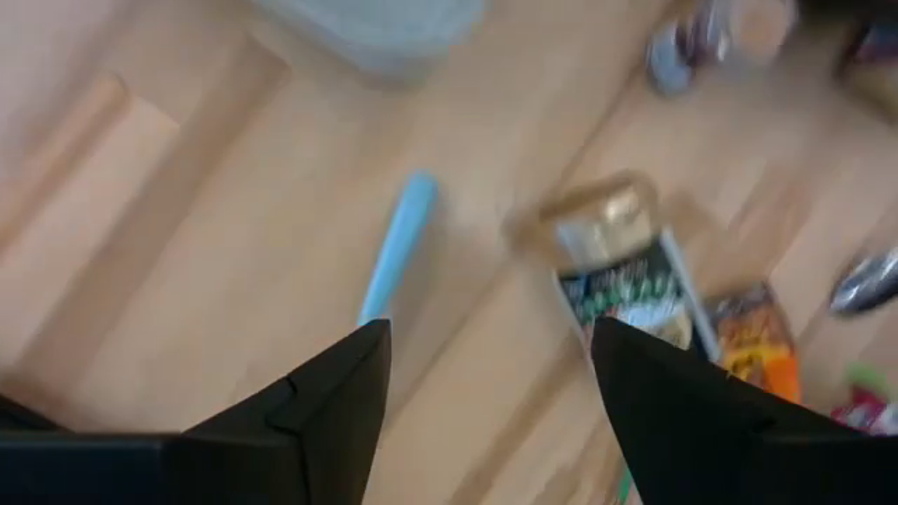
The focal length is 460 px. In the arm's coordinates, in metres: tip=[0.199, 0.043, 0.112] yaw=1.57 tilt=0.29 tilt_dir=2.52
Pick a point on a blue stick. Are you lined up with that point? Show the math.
Blue stick: at (396, 244)
Where the gripper would land: (431, 265)
Error right in the picture ≈ -0.018 m
Error up in the picture ≈ 0.012 m
Picture right, in the arm's axes = (cos(yaw), sin(yaw)) = (cos(1.57), sin(1.57)) = (0.001, 1.000)
Picture up, in the arm's axes = (-sin(yaw), cos(yaw)) = (-1.000, 0.001)
Move = error right × picture right + error up × picture up = -0.018 × (0.001, 1.000) + 0.012 × (-1.000, 0.001) = (-0.012, -0.018) m
Target = tip + move = (0.199, 0.043) + (-0.012, -0.018) = (0.187, 0.025) m
Distance to move = √((-0.012)² + (-0.018)²) = 0.022 m
Lined up (within 0.02 m)? 0.022 ≥ 0.02, so no
